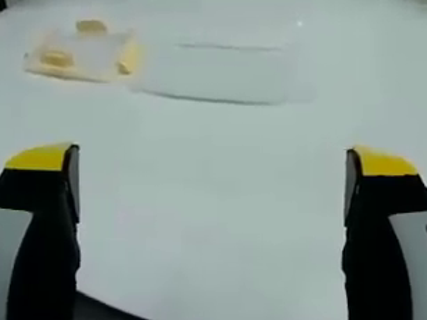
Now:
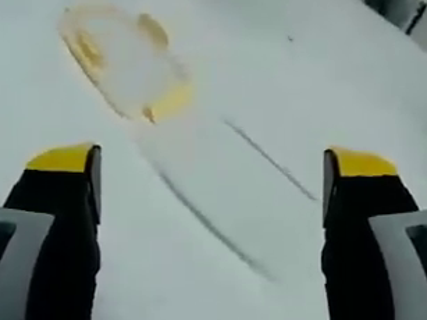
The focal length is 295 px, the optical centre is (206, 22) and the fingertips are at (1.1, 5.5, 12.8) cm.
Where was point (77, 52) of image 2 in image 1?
[48, 69]
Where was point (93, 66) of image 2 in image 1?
[65, 67]
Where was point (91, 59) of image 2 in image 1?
[60, 64]
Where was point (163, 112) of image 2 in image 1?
[130, 62]
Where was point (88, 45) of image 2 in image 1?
[55, 56]
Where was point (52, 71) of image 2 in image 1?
[40, 90]
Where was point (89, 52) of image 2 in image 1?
[58, 60]
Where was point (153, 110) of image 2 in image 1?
[125, 63]
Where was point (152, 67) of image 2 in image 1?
[104, 46]
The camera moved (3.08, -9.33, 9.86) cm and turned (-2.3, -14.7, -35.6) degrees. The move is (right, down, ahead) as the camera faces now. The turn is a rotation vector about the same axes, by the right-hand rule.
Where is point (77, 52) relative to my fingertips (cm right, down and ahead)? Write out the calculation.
Same point in image 1: (48, 69)
Lens distortion: too large to triangulate
Depth ~ 31.0 cm
Right of the camera ~ -14.6 cm
Down from the camera ~ 3.4 cm
Offset = (right, down, depth) - fingertips = (-14.6, 3.4, 31.0) - (1.1, 5.5, 12.8) = (-15.7, -2.1, 18.2) cm
Would closing now pinch that exact spot? no
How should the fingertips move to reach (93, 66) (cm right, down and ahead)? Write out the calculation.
Same point in image 1: (65, 67)
Lens distortion: too large to triangulate
Depth ~ 29.3 cm
Right of the camera ~ -11.8 cm
Down from the camera ~ 4.6 cm
Offset = (right, down, depth) - fingertips = (-11.8, 4.6, 29.3) - (1.1, 5.5, 12.8) = (-12.9, -0.9, 16.5) cm
Would closing now pinch that exact spot? no
